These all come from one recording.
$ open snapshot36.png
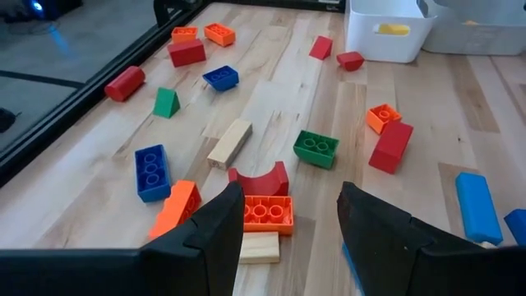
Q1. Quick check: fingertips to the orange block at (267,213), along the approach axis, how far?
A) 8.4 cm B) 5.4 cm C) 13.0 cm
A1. C) 13.0 cm

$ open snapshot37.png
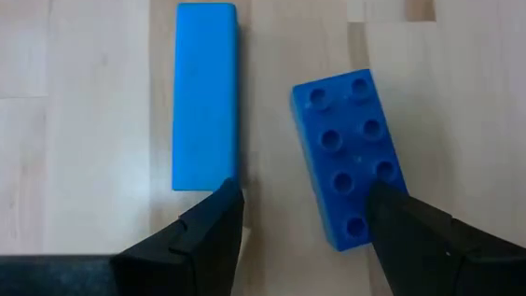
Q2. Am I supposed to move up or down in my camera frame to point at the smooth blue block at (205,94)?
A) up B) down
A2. A) up

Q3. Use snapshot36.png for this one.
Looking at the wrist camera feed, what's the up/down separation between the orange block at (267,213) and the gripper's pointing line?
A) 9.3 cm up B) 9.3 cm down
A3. B) 9.3 cm down

